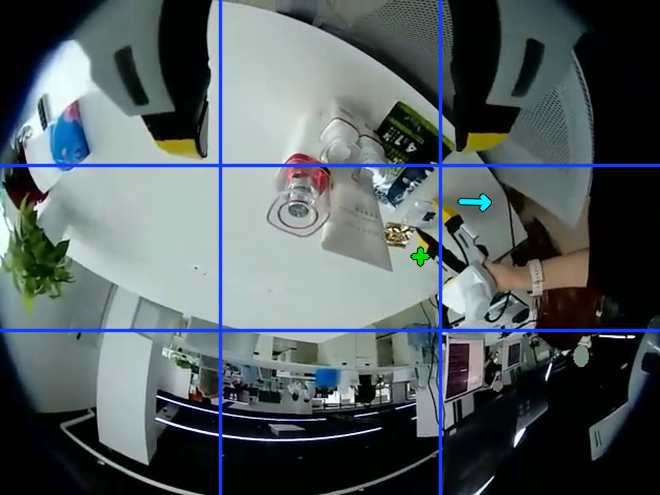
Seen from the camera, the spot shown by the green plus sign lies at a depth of 47.9 centimeters.
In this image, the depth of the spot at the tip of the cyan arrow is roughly 33.4 centimeters.
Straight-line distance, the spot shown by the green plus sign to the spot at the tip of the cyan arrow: 20.4 centimeters.
